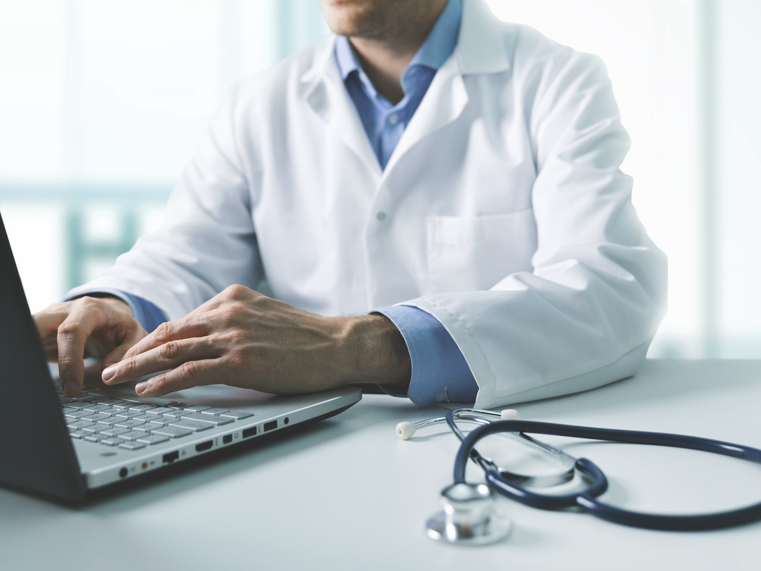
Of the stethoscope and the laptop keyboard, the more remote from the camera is the laptop keyboard.
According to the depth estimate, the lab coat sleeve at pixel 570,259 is 30.5 inches from the camera.
